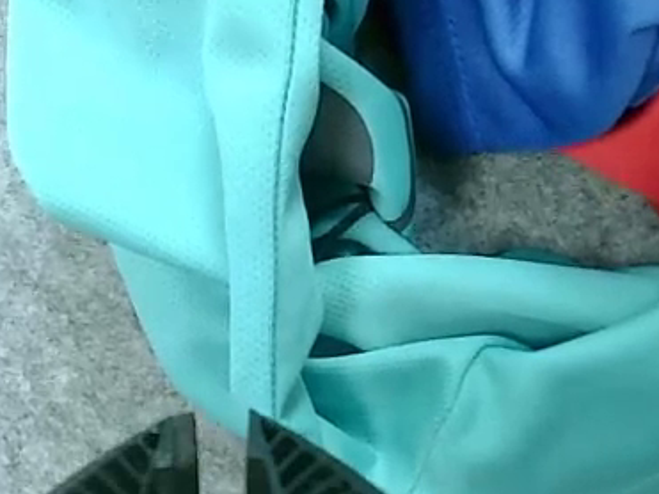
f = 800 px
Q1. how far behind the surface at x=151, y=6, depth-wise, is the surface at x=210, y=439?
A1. 5.7 centimetres

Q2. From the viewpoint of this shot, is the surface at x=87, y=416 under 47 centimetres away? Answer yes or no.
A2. yes

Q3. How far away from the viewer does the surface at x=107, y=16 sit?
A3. 16.8 centimetres

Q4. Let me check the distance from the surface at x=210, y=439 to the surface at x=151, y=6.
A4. 11.7 centimetres

